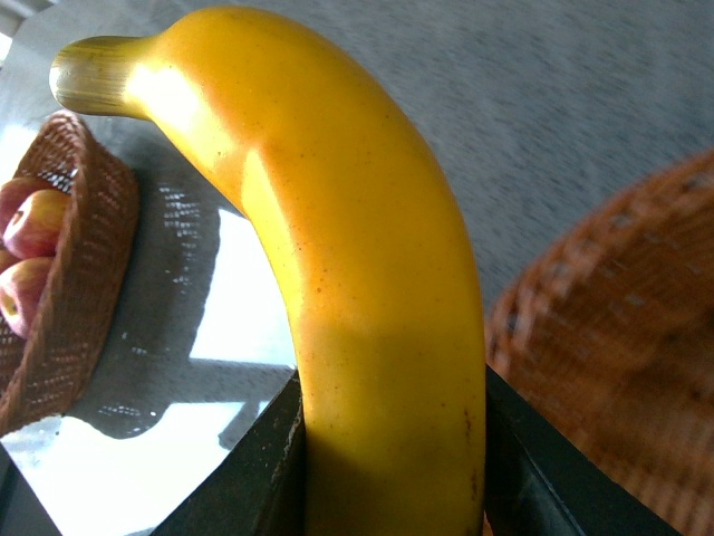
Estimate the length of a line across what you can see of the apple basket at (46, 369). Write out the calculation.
Real span ≈ 25.6 cm
Edge pixels: (53, 413), (84, 123)
Span in the image = √((84 − 53)² + (413 − 123)²) = 292 px
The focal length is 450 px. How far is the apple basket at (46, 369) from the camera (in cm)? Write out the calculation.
Depth = focal length × real span / span in the image = 450 × 25.6 / 292 = 39.5 cm
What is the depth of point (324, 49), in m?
0.079
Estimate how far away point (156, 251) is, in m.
0.416
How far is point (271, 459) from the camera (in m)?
0.068
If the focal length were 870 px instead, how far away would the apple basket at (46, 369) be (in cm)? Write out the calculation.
Depth = focal length × real span / span in the image = 870 × 25.6 / 292 = 76.3 cm
